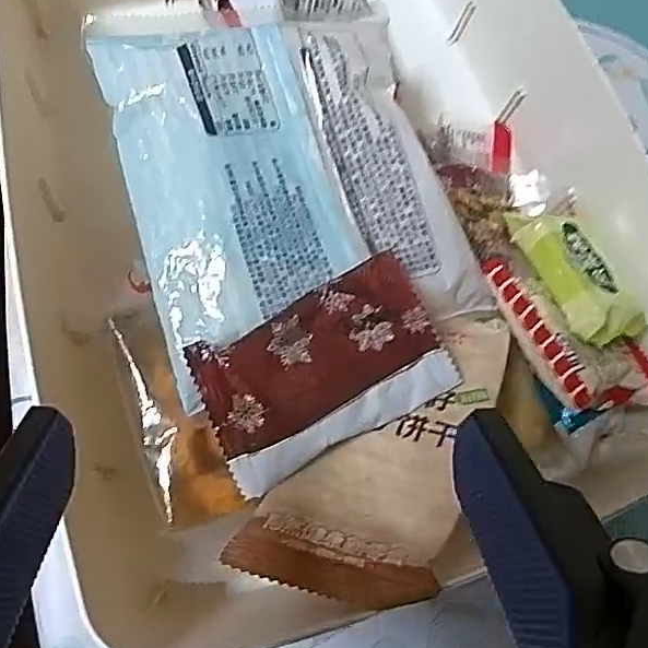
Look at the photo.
Operator: Given that the red snowflake packet seen at column 348, row 357 won't move, must the green packet seen at column 602, row 314 go left or right to reach it?
[A] right
[B] left
Robot: B
Operator: Is the red snowflake packet seen at column 348, row 357 thinner than 100 mm in width?
[A] No
[B] Yes
Robot: B
